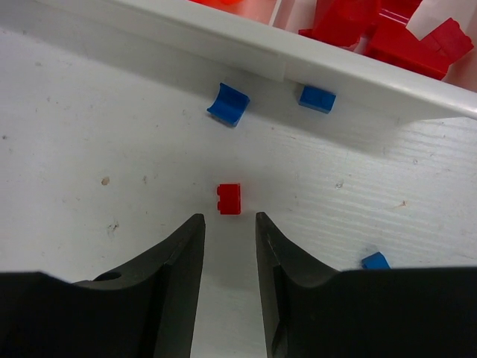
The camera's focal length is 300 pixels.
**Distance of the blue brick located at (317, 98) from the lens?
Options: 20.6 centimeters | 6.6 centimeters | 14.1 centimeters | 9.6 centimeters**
14.1 centimeters

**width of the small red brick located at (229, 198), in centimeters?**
1.2 centimeters

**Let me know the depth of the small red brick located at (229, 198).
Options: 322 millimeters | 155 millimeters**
155 millimeters

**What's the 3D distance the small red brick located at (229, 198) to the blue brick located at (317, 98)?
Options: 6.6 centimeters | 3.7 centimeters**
6.6 centimeters

